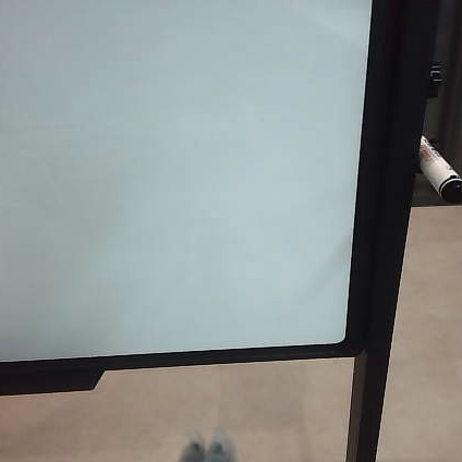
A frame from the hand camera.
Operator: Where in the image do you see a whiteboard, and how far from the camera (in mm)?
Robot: column 117, row 174, 354mm
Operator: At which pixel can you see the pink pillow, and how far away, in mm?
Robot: This image doesn't seem to have a pink pillow in it.
